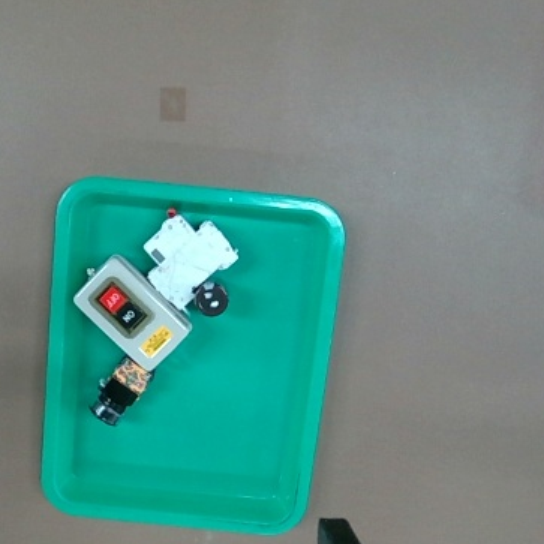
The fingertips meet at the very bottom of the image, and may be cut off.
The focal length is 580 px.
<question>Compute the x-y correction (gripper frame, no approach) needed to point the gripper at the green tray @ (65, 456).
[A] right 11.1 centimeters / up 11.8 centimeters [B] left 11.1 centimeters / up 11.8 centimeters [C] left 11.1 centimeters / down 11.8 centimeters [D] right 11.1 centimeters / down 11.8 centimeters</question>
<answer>C</answer>
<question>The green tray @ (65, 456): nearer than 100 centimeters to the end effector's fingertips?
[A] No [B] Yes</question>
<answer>B</answer>
